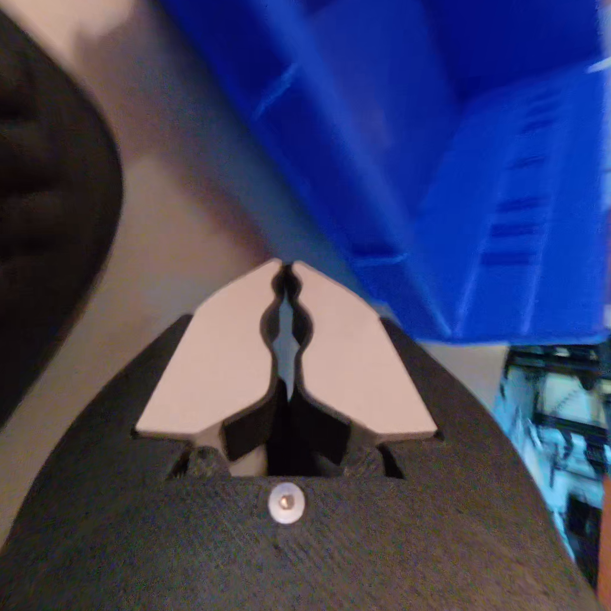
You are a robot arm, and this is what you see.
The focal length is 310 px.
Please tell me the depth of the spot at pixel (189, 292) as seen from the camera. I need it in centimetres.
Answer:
Depth: 11.7 cm.
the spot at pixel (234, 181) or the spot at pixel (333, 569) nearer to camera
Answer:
The spot at pixel (333, 569), I think.
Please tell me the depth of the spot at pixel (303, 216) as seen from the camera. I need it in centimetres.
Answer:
Depth: 15.8 cm.
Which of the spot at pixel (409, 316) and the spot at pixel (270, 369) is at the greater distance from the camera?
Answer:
The spot at pixel (409, 316) is the more distant one.
